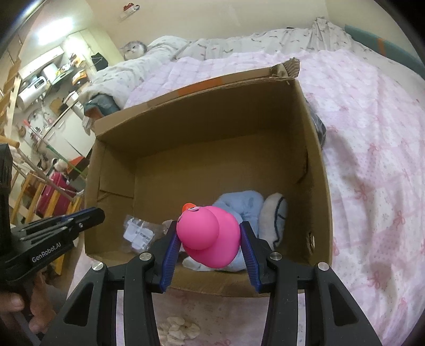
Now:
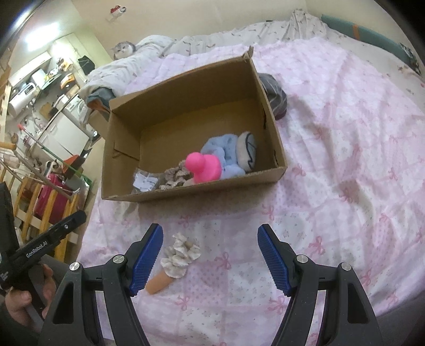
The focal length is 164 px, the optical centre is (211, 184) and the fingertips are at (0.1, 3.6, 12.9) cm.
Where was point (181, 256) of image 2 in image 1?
[177, 339]
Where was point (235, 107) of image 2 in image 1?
[261, 143]
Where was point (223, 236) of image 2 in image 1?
[227, 324]
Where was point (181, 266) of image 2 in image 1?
[177, 343]
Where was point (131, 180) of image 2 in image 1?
[121, 230]
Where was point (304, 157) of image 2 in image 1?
[340, 226]
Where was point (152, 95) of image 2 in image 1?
[154, 117]
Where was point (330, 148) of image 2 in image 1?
[372, 216]
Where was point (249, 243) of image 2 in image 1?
[255, 335]
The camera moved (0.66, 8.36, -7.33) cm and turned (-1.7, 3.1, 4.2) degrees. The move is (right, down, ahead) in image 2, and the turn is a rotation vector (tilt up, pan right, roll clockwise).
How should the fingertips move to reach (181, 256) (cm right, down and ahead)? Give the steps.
Match in image 1: (177, 339)
Lens distortion: too large to triangulate
Depth ≈ 20.7 cm
Right of the camera ≈ -4.1 cm
Down from the camera ≈ 9.9 cm
From the fingertips = (right, down, depth) - fingertips = (-4.1, 9.9, 20.7) - (0.1, 3.6, 12.9) = (-4.2, 6.3, 7.8) cm
Between the fingers? no
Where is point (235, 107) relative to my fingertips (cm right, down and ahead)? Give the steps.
Match in image 1: (261, 143)
Lens distortion: too large to triangulate
Depth ≈ 29.5 cm
Right of the camera ≈ 4.7 cm
Down from the camera ≈ -15.2 cm
From the fingertips = (right, down, depth) - fingertips = (4.7, -15.2, 29.5) - (0.1, 3.6, 12.9) = (4.6, -18.8, 16.6) cm
Between the fingers? no
